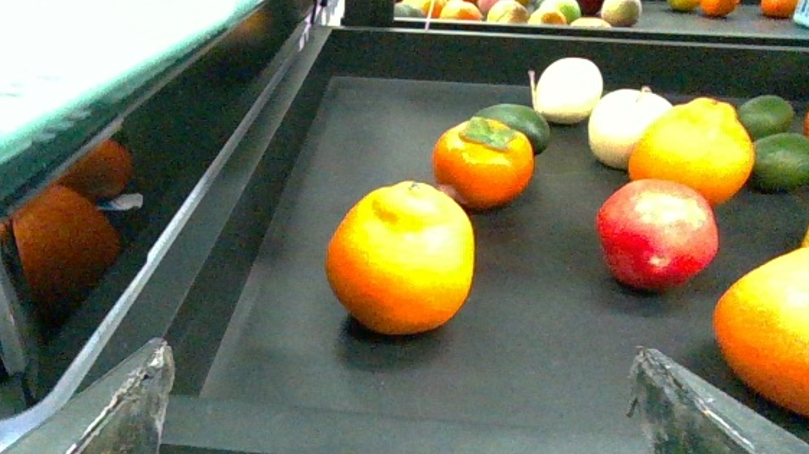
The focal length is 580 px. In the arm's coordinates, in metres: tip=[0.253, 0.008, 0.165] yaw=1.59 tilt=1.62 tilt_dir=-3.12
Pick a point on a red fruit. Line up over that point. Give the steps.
Red fruit: at (656, 232)
Where the gripper would land: below the picture
Gap right in the picture: about 0.200 m
Gap up in the picture: about 0.260 m
Picture right, in the arm's axes = (cos(yaw), sin(yaw)) = (cos(1.59), sin(1.59)) = (-0.019, 1.000)
Picture up, in the arm's axes = (-sin(yaw), cos(yaw)) = (-1.000, -0.019)
Move = gap right * picture right + gap up * picture up = 0.200 * (-0.019, 1.000) + 0.260 * (-1.000, -0.019) = (-0.264, 0.195) m
Target = tip + move = (0.253, 0.008) + (-0.264, 0.195) = (-0.011, 0.203) m
Distance to move = sqrt((-0.264)^2 + 0.195^2) = 0.328 m
Lined up before moving (within 0.02 m)? 0.328 >= 0.02, so no
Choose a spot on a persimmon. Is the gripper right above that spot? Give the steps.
Persimmon: at (480, 163)
Where the gripper would land: below the picture
Gap right in the picture: about 0.108 m
Gap up in the picture: about 0.389 m
Picture right, in the arm's axes = (cos(yaw), sin(yaw)) = (cos(1.59), sin(1.59)) = (-0.019, 1.000)
Picture up, in the arm's axes = (-sin(yaw), cos(yaw)) = (-1.000, -0.019)
Move = gap right * picture right + gap up * picture up = 0.108 * (-0.019, 1.000) + 0.389 * (-1.000, -0.019) = (-0.391, 0.101) m
Target = tip + move = (0.253, 0.008) + (-0.391, 0.101) = (-0.138, 0.109) m
Distance to move = sqrt((-0.391)^2 + 0.101^2) = 0.404 m
Lined up (within 0.02 m)? 0.404 >= 0.02, so no
